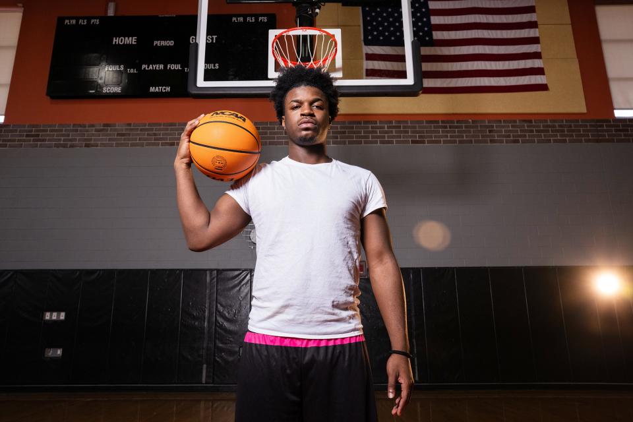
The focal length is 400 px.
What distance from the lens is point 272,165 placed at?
5.08 ft

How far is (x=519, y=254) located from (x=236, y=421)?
4.68m

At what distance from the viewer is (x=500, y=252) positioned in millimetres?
4996

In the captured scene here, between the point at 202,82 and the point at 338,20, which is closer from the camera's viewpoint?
the point at 202,82

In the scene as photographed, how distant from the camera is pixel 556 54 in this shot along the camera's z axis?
5.44m

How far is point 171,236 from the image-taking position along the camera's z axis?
5047 millimetres

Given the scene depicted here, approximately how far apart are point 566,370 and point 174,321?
4.64 m

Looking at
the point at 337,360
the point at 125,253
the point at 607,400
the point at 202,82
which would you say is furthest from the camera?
the point at 125,253

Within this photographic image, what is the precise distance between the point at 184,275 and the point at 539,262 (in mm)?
4437

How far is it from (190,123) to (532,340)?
4.75 m

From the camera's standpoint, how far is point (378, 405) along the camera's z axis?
386 centimetres

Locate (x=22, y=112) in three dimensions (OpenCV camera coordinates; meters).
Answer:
(-3.99, -1.34, 5.36)

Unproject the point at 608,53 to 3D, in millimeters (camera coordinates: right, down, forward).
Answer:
(4103, -2211, 5559)

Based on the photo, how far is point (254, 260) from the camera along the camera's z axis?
4949 millimetres

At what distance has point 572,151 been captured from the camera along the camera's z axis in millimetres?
5238

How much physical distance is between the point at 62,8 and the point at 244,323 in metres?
5.08

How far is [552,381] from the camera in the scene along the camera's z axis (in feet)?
15.0

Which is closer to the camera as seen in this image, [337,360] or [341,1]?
[337,360]

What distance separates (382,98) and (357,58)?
0.63 m

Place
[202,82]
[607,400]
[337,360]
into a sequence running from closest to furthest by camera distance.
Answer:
[337,360] < [202,82] < [607,400]

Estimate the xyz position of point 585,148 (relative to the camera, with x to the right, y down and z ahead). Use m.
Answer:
(3.57, -0.84, 5.25)

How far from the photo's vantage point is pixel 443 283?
191 inches

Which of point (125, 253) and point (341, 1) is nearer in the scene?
point (341, 1)
